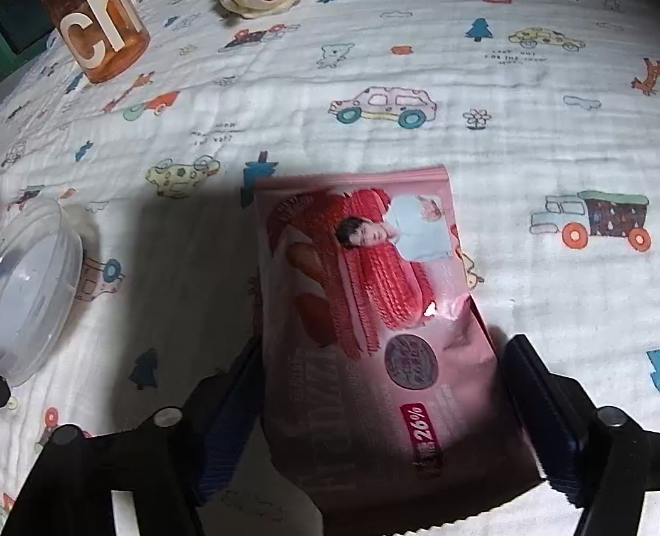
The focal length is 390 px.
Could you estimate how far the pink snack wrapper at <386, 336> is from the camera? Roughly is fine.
about 11 centimeters
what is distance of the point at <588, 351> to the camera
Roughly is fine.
about 11 centimeters
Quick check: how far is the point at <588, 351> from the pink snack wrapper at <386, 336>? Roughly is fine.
about 7 centimeters
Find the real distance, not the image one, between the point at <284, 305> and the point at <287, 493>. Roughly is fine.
about 6 centimeters
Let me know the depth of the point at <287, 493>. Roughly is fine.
about 11 centimeters
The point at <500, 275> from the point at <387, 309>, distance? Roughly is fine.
about 4 centimeters
